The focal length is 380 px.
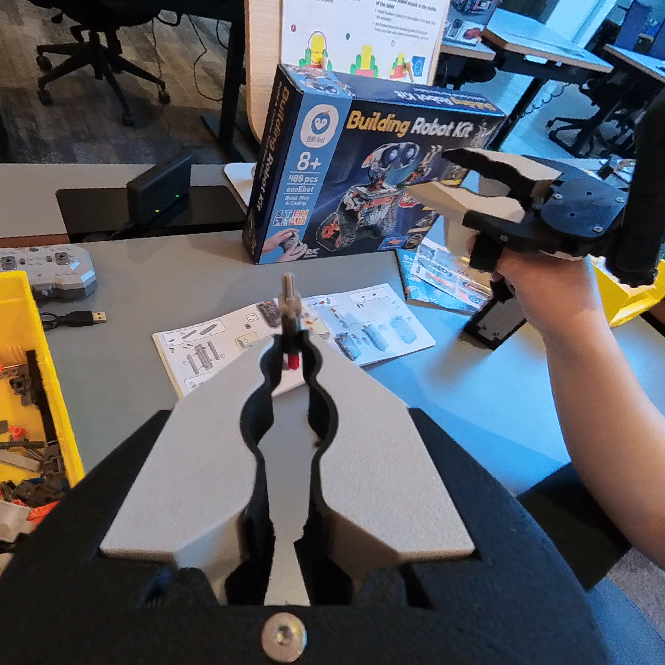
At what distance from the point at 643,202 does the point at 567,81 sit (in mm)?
3310

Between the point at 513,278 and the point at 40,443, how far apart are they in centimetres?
43.1

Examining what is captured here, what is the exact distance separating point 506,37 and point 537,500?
2687 mm

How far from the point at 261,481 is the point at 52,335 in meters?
0.410

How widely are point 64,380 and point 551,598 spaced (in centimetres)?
41.5

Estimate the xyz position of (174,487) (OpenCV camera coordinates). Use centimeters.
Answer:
(-3.2, 3.1, 7.0)

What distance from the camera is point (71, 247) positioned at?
41.3cm

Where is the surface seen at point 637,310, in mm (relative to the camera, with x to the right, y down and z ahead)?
(525, -31, 736)

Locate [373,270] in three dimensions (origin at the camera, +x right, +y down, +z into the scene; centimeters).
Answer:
(5.8, -9.4, 63.6)

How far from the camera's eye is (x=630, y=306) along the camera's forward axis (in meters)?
0.738

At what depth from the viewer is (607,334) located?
0.365 metres

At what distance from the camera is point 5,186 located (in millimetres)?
483

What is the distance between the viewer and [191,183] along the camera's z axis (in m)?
0.629

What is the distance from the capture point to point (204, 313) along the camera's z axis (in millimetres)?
461

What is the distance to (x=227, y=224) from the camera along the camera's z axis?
0.594 meters

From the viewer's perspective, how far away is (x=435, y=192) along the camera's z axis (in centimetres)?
34.9

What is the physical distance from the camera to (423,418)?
0.093m

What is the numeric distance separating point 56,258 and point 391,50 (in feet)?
1.693
